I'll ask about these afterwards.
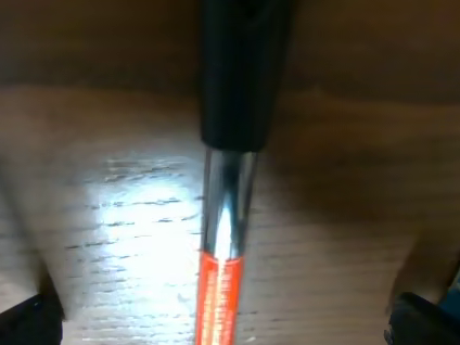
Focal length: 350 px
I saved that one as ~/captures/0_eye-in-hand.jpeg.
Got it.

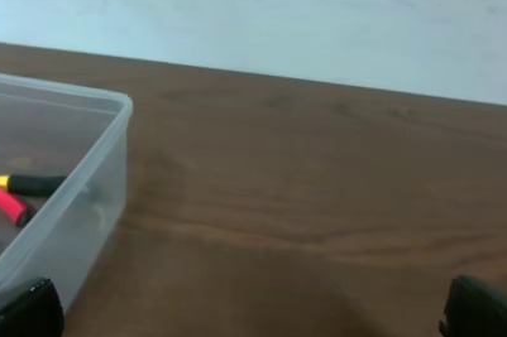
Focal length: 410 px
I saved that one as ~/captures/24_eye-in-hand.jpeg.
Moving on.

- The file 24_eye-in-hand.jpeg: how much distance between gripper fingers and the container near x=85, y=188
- 183 millimetres.
